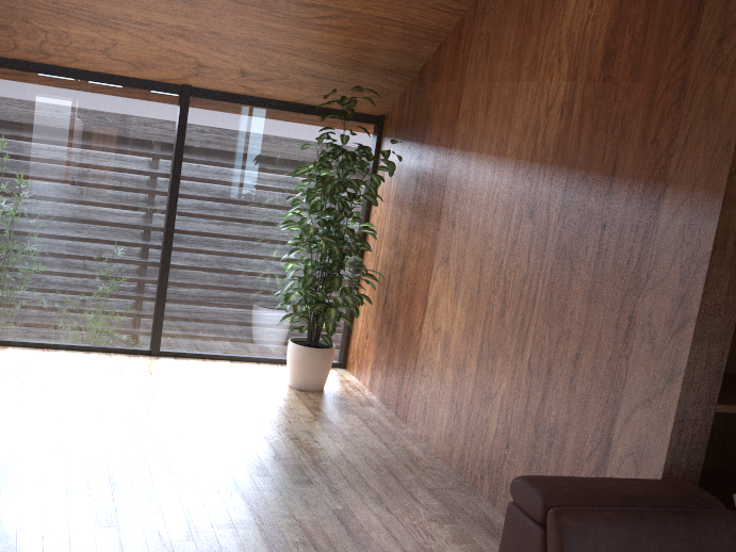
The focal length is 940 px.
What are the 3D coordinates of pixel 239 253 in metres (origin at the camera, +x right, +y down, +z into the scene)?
(-0.76, -0.13, 5.52)

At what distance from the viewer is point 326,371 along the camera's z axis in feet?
17.2

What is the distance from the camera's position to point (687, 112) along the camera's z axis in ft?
10.1

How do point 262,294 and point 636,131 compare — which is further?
point 262,294

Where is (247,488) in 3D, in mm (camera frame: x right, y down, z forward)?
(-481, 849, 3740)

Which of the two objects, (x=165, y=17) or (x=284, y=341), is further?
(x=284, y=341)

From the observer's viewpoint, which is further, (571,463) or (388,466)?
(388,466)

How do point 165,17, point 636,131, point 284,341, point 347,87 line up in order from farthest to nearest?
point 284,341 > point 347,87 > point 165,17 > point 636,131

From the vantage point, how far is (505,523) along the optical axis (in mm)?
2770

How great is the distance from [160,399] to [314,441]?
0.85 m

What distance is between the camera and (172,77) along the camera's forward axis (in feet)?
16.8

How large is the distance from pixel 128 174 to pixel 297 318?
1.32 m

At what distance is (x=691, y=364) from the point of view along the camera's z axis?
9.71 feet

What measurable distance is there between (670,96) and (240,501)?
83.7 inches

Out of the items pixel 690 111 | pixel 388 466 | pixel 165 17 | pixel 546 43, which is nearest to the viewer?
pixel 690 111

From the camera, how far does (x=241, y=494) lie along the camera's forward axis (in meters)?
3.67

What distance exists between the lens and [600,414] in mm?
3348

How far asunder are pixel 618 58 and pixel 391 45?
1.73 meters

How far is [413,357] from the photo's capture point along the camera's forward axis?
490 centimetres

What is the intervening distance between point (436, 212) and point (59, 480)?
7.43 feet

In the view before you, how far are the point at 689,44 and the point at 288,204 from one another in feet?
9.53

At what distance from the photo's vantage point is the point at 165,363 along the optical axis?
532 cm

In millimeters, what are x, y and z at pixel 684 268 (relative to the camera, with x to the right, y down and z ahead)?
(991, -24, 3011)
